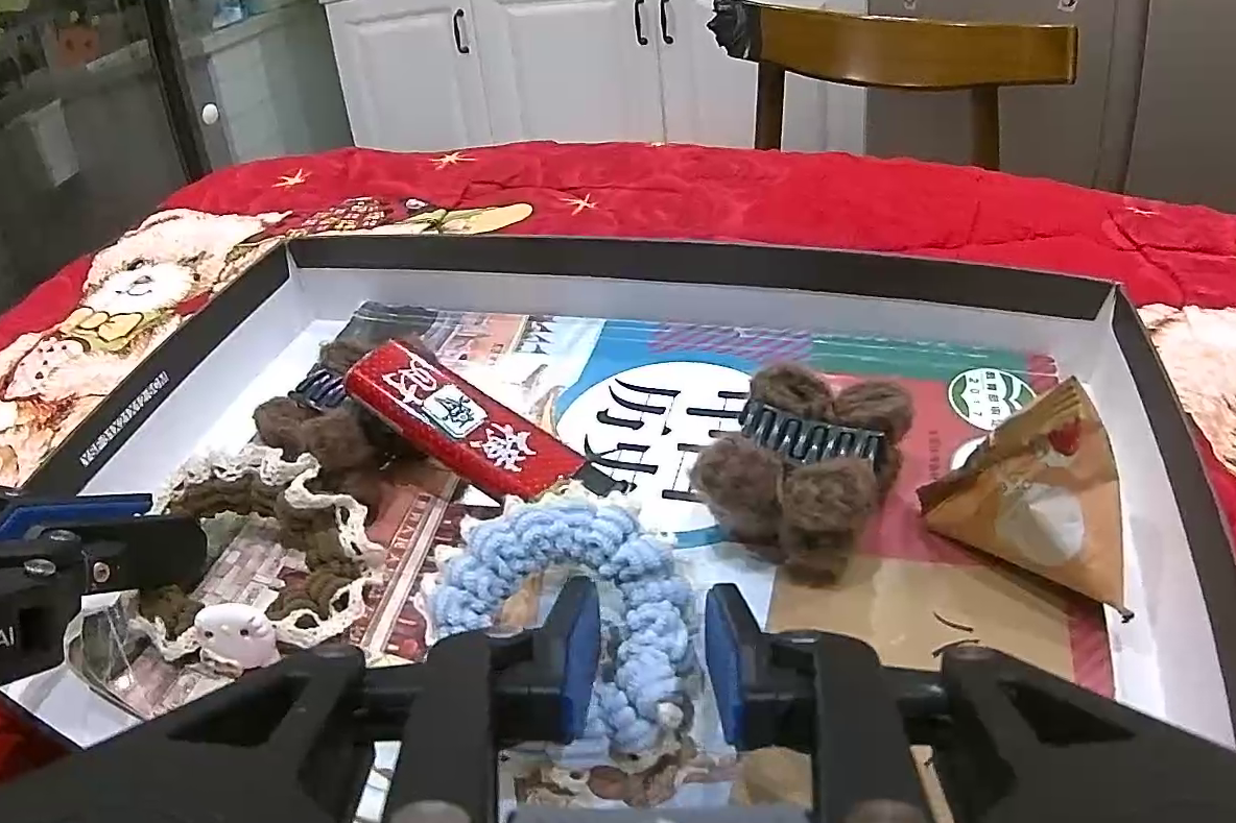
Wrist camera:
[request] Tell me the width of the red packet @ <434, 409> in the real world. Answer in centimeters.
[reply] 2.3 cm
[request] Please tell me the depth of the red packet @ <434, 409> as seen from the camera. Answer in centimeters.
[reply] 20.2 cm
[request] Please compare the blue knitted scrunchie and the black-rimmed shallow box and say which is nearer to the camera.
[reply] the blue knitted scrunchie
